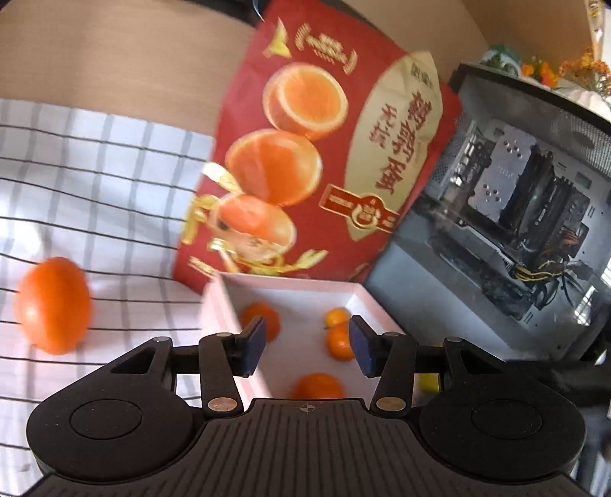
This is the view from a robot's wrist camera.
the surface at (535, 311) depth from viewpoint - 0.328 m
viewer distance to the surface at (258, 171) - 0.255 m
estimated depth of the surface at (371, 48) - 0.232 m
